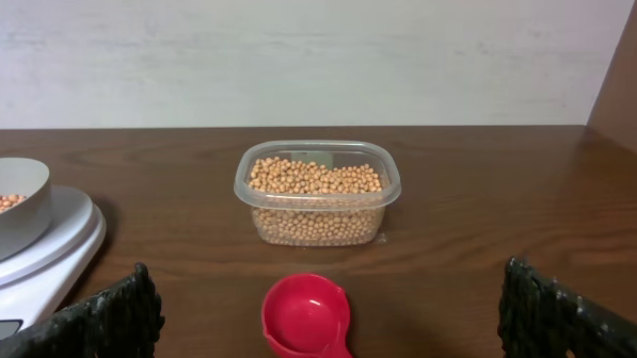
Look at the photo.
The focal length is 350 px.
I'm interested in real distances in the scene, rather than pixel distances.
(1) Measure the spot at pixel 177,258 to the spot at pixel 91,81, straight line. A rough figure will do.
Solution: 39 centimeters.
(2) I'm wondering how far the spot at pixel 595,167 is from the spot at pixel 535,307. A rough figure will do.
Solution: 56 centimeters.
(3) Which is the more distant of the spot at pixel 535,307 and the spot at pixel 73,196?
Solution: The spot at pixel 73,196.
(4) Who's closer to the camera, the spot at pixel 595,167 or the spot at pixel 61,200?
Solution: The spot at pixel 61,200.
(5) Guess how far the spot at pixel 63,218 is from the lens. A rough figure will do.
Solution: 33 centimeters.
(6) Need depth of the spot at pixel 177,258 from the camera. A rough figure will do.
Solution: 34 centimeters.
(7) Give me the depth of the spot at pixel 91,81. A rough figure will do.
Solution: 56 centimeters.
